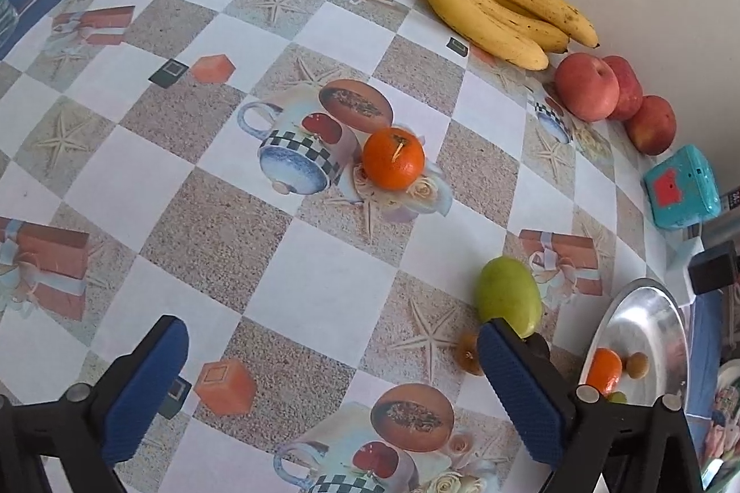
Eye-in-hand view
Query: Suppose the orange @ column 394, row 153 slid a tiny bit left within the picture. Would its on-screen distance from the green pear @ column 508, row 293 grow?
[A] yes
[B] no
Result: [A]
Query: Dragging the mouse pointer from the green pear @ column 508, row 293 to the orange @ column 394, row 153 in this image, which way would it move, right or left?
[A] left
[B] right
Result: [A]
